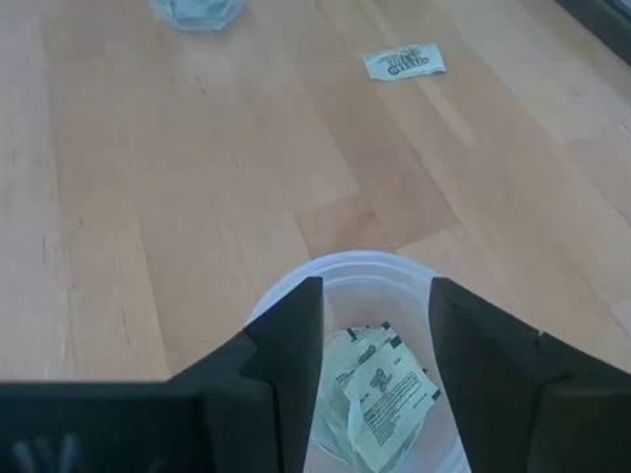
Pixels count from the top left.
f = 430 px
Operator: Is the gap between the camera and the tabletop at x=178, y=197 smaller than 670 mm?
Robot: yes
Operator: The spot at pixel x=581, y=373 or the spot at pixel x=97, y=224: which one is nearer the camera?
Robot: Closer: the spot at pixel x=581, y=373
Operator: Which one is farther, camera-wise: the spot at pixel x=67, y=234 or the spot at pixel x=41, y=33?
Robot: Probably the spot at pixel x=41, y=33.
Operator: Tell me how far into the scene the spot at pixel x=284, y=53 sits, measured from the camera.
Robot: Approximately 349 mm.
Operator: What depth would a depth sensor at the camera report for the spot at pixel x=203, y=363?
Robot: I'd say 65 mm.
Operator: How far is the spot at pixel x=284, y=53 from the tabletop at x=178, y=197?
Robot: That's roughly 155 mm.
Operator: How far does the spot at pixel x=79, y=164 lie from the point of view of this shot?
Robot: I'd estimate 302 mm.
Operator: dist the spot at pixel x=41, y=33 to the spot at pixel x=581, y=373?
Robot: Close to 467 mm.
